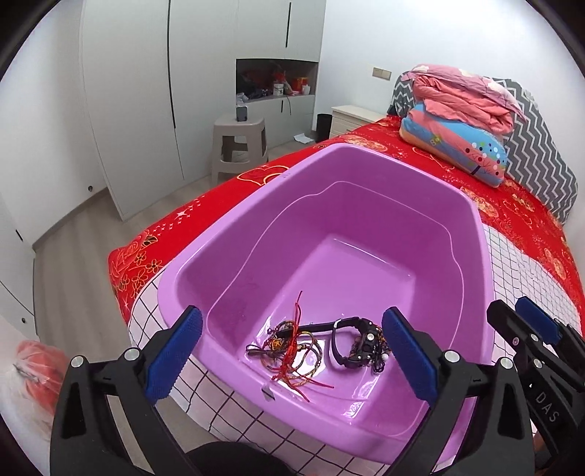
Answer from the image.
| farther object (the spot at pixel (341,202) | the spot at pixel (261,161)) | spot at pixel (261,161) |
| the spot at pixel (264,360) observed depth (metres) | 0.271 |
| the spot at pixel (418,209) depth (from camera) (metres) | 0.325 |
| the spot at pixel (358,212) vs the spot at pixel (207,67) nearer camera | spot at pixel (358,212) |
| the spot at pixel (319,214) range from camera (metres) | 0.359 |
